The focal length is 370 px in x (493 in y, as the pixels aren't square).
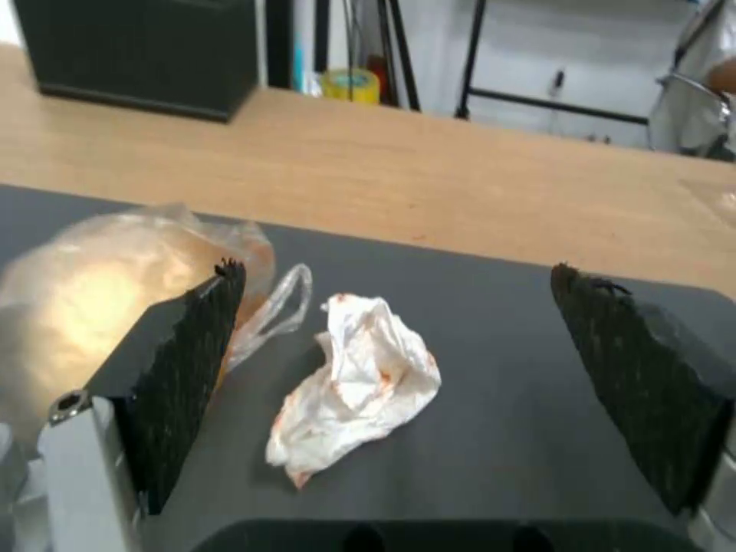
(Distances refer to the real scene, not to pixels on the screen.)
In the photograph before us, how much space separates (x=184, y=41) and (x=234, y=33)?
5.5 centimetres

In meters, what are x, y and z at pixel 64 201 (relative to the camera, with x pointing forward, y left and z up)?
(0.249, 0.204, 0.038)

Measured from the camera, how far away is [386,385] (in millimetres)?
167

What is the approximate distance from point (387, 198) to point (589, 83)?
3.034 m

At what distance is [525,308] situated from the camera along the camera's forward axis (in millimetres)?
253

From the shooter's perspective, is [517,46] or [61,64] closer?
[61,64]

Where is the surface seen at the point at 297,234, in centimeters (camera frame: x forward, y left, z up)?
(26.6, 5.0, 2.3)

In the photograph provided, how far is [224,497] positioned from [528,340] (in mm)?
183

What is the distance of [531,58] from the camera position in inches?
103.37

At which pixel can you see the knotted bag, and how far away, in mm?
(115, 284), 131 mm

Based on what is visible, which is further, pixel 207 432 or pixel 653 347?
pixel 207 432

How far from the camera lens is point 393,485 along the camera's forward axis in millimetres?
161

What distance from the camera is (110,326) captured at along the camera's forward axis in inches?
5.02

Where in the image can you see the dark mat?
[499,429]

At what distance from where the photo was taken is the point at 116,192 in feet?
0.905

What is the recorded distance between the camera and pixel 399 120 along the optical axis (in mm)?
460

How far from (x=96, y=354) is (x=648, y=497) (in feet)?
0.784

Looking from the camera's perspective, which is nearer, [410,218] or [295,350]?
[295,350]

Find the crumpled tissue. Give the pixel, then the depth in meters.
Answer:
[356,386], 0.159 meters

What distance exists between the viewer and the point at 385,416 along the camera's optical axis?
0.171 meters
